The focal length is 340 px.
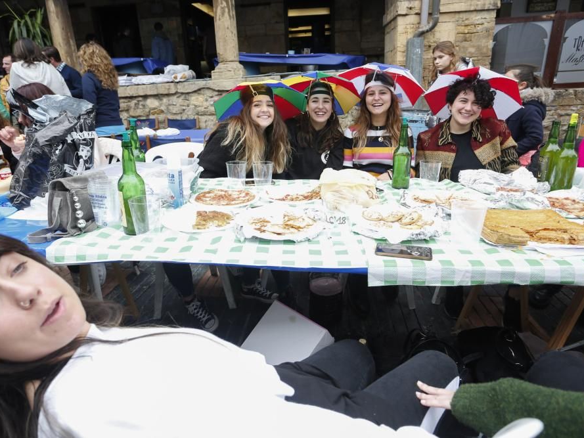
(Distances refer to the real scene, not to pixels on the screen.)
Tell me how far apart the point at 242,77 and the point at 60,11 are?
158 inches

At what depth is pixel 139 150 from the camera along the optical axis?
2397 mm

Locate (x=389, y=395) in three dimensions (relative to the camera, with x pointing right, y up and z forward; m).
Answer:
(0.34, -0.61, 1.17)

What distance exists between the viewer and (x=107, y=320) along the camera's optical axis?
1078mm

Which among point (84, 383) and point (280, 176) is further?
point (280, 176)

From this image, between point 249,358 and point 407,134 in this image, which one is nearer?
point 249,358

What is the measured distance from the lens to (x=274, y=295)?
9.40ft

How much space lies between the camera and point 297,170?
124 inches

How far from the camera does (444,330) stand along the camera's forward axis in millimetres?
2470

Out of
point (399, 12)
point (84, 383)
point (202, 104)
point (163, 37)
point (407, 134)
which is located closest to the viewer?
point (84, 383)

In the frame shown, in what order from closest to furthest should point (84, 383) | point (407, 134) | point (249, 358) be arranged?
1. point (84, 383)
2. point (249, 358)
3. point (407, 134)

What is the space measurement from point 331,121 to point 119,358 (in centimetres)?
277

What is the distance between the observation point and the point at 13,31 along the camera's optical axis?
6.90m

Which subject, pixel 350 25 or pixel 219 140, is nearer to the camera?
pixel 219 140

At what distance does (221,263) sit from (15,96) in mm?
1847

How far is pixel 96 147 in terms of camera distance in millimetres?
2147

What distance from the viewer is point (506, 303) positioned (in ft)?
7.90

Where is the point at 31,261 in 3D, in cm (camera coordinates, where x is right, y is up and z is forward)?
(-68, -11, 88)

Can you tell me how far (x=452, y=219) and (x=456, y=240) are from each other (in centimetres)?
10

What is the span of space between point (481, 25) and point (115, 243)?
6.89 metres

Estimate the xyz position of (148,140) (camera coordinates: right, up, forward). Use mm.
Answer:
(-1966, 1082, 4659)

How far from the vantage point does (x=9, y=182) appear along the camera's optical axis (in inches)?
87.3

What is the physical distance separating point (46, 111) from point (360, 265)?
2102 mm
